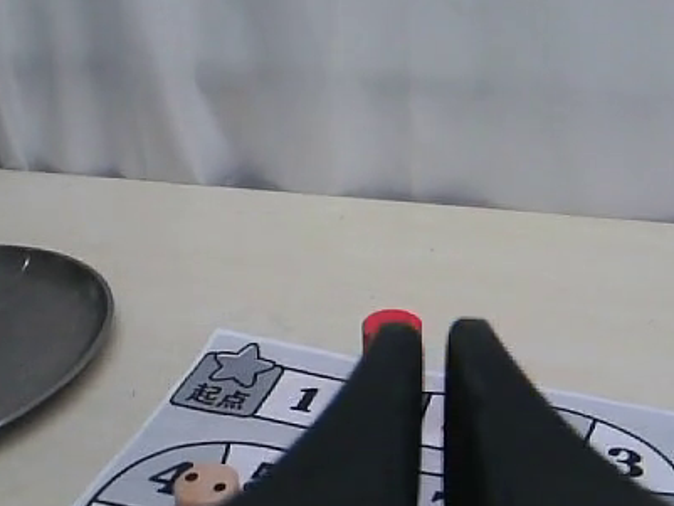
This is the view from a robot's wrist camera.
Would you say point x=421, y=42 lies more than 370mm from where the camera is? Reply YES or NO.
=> YES
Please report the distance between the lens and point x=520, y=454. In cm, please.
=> Roughly 8.0cm
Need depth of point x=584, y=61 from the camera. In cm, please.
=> Roughly 65.8cm
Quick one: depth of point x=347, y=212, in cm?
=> Roughly 73.3cm
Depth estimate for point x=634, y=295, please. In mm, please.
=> Roughly 588mm
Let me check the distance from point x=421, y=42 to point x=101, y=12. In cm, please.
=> Roughly 28.9cm
